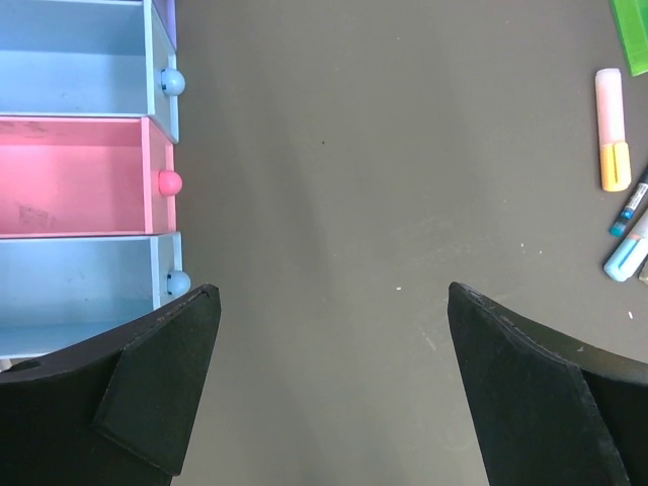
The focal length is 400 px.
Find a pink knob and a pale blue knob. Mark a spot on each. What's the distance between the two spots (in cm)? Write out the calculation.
Pink knob: at (169, 182), depth ≈ 28.0 cm
Pale blue knob: at (172, 80), depth ≈ 28.1 cm
Offset across the image ≈ 7.3 cm
Depth offset = 28.1 − 28.0 = 0.1 cm
Distance = √(offset across the image² + depth offset²) = √(7.3² + 0.1²) = 7.3 cm
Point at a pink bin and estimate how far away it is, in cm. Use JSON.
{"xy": [79, 176], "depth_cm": 30.9}
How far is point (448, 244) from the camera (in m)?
0.364
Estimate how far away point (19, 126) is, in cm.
25.1
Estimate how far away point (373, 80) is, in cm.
34.9
